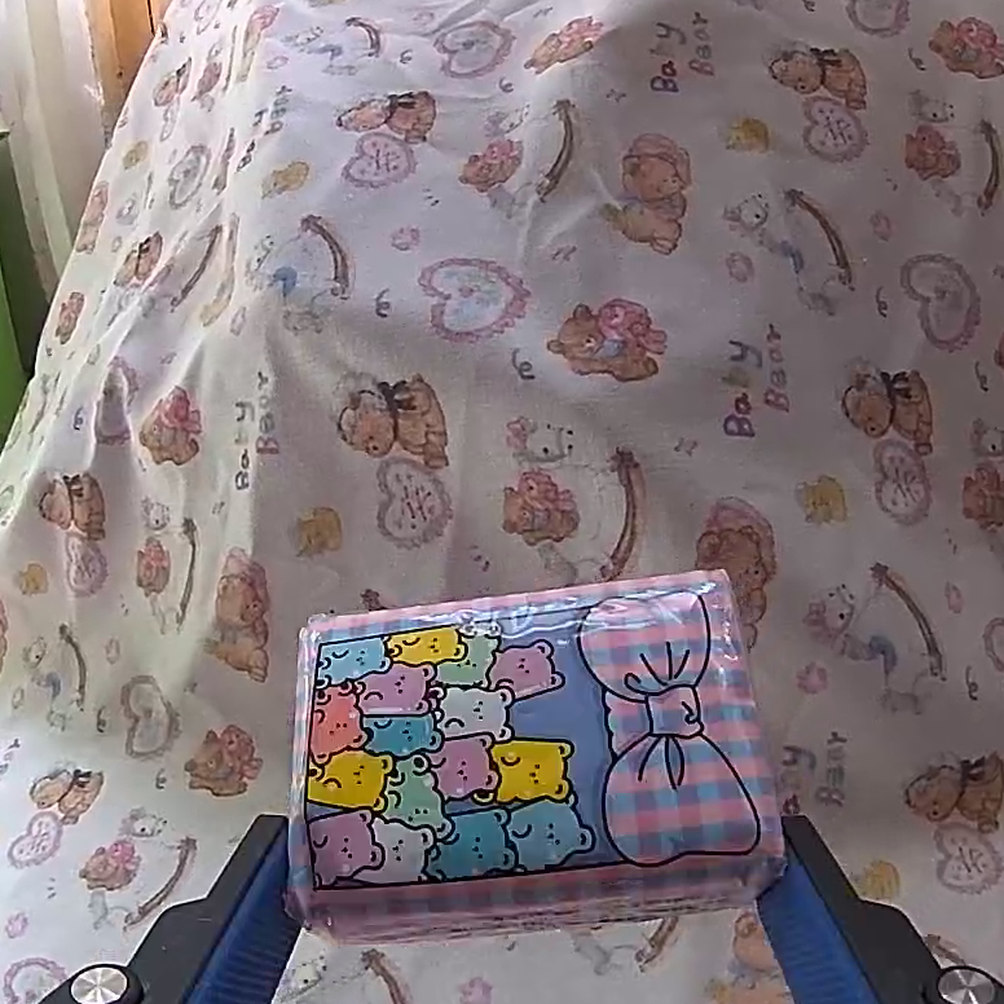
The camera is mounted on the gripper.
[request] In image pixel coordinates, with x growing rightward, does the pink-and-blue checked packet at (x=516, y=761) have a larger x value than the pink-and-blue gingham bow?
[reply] No.
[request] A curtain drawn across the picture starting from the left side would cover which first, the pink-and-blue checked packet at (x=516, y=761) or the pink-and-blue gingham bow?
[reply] The pink-and-blue checked packet.
